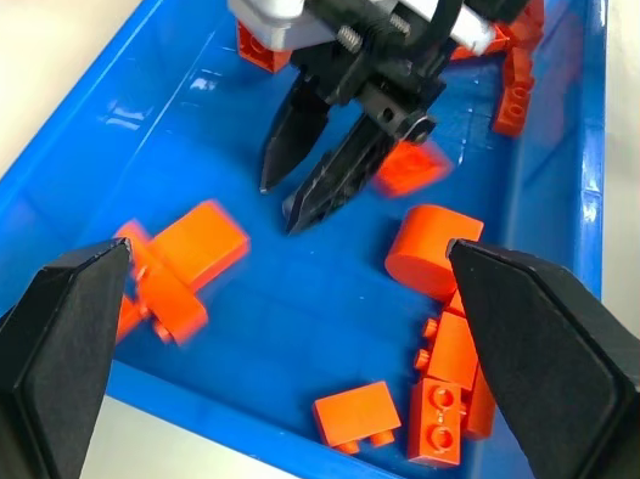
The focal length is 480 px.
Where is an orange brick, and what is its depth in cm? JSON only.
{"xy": [361, 412], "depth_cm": 18.1}
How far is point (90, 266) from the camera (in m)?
0.081
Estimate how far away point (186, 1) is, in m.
0.271
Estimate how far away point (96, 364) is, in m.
0.082
